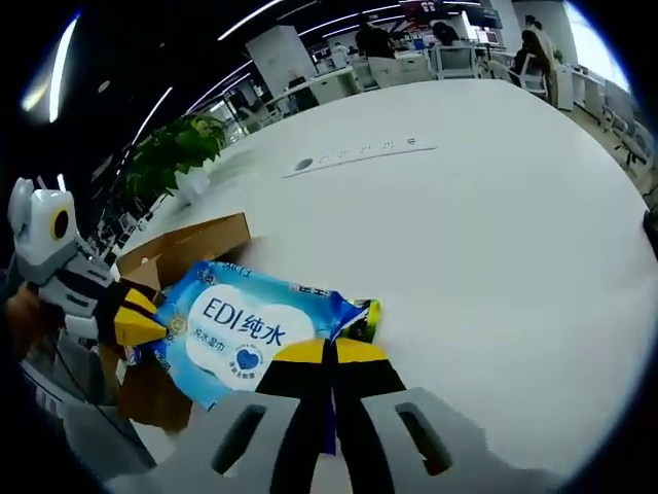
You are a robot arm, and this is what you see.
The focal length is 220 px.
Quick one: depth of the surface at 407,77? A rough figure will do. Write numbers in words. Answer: One hundred eighty-nine centimetres.
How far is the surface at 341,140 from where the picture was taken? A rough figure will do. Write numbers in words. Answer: Forty-three centimetres.
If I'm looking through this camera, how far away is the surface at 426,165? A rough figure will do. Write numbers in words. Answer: Twenty-seven centimetres.
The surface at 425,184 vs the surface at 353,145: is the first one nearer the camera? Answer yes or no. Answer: Yes.
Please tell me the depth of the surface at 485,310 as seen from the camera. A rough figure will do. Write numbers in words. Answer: Thirteen centimetres.
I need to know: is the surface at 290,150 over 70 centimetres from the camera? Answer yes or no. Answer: No.
